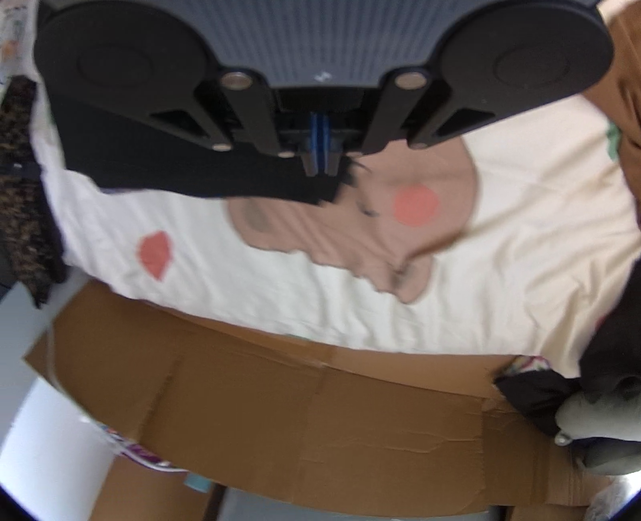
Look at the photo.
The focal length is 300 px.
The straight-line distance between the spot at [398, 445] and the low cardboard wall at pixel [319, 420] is 12 centimeters.
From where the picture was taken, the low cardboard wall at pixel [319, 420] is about 34 centimeters away.
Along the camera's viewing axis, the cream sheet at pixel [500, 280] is 23 centimeters out.
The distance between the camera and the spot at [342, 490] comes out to 27 centimeters.
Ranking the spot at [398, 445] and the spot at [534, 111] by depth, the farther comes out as the spot at [398, 445].
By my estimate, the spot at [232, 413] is 32 centimeters from the camera.
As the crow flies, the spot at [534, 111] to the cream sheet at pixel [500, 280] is 15 centimeters.
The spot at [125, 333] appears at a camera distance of 37 centimeters.
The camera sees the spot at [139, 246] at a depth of 31 centimeters.
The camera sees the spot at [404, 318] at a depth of 28 centimeters.
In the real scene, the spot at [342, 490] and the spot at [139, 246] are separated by 39 centimeters, point to point.
